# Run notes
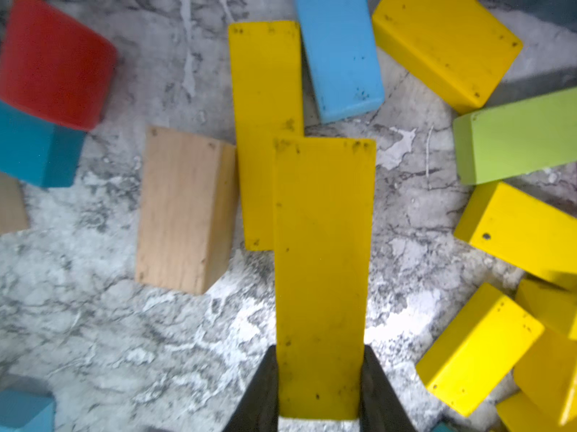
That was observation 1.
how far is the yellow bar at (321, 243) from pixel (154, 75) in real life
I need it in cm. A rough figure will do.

11 centimeters.

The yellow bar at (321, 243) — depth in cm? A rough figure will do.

7 centimeters.

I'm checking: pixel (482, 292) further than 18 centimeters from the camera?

No.

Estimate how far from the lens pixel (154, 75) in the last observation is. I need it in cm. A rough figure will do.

12 centimeters.

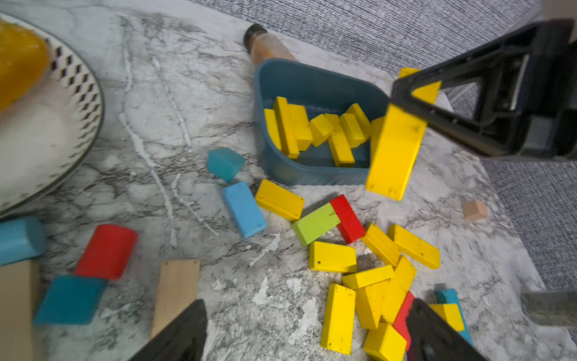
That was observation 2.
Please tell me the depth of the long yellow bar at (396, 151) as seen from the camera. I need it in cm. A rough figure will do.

17 centimeters.

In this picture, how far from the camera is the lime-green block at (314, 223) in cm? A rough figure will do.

27 centimeters.

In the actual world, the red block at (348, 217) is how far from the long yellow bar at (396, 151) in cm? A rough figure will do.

13 centimeters.

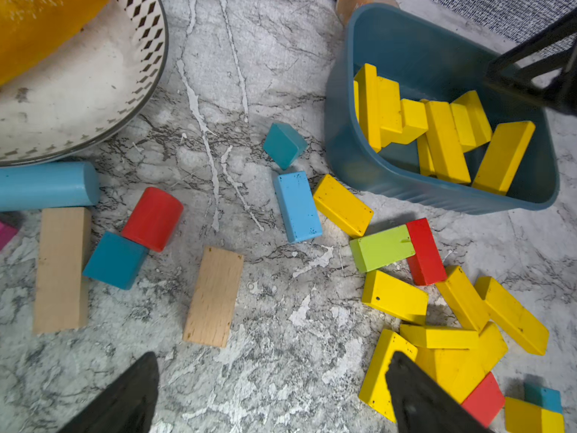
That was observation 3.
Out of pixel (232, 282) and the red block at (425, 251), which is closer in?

Pixel (232, 282).

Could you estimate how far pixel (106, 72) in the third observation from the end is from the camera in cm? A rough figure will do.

11 centimeters.

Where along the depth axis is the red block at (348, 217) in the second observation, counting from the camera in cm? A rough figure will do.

29 centimeters.

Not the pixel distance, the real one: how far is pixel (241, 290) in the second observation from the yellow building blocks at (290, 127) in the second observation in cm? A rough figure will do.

19 centimeters.

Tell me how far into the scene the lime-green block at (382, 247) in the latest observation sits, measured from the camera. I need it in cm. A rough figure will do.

24 centimeters.

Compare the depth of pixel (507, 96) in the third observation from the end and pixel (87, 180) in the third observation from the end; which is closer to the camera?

Pixel (507, 96) in the third observation from the end.

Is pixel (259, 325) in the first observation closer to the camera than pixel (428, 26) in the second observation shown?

Yes.

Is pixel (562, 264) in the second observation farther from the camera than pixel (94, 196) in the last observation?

Yes.

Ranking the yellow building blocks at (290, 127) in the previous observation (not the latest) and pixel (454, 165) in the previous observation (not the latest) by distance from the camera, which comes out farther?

Pixel (454, 165) in the previous observation (not the latest).

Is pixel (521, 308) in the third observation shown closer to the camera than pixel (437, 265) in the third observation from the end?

No.

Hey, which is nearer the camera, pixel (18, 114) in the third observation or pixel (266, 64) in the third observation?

Pixel (18, 114) in the third observation.

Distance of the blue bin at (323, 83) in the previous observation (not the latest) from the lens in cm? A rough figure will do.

34 centimeters.

